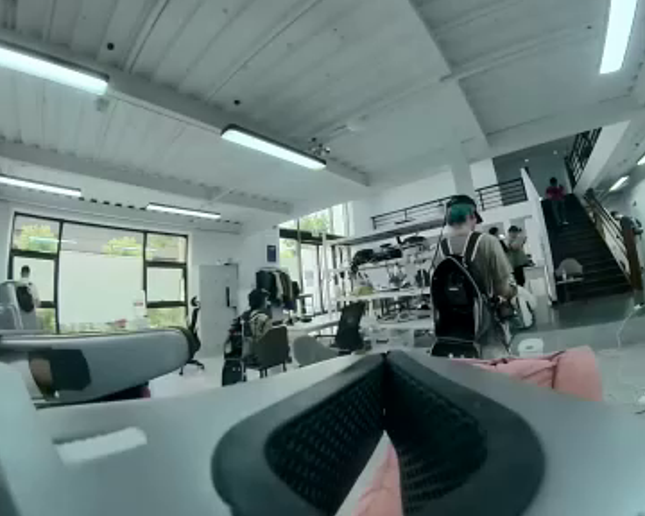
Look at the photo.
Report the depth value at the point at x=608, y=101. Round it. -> The distance from the camera to the point at x=608, y=101 is 166cm.
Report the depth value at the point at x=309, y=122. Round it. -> The distance from the camera to the point at x=309, y=122 is 262cm.
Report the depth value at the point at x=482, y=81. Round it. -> The distance from the camera to the point at x=482, y=81 is 185cm.
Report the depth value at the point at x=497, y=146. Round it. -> The distance from the camera to the point at x=497, y=146 is 274cm.
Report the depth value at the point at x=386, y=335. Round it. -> The distance from the camera to the point at x=386, y=335 is 334cm.
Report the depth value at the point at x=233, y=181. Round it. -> The distance from the camera to the point at x=233, y=181 is 400cm.
